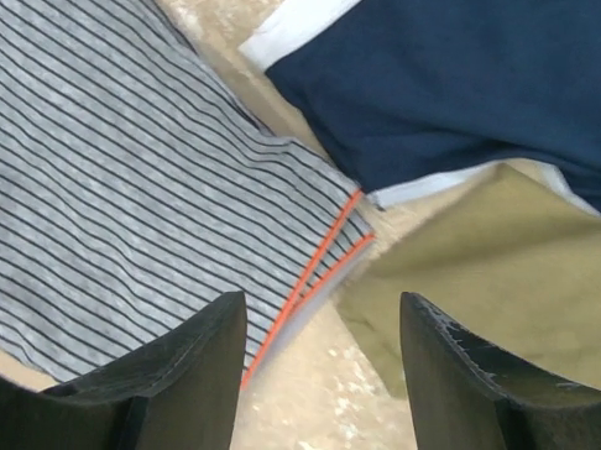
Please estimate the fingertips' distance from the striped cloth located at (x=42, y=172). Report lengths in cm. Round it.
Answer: 17
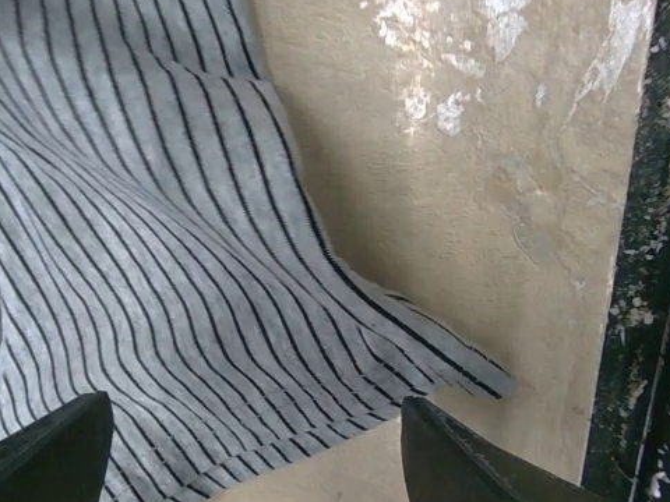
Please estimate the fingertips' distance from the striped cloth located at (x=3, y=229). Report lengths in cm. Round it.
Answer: 10
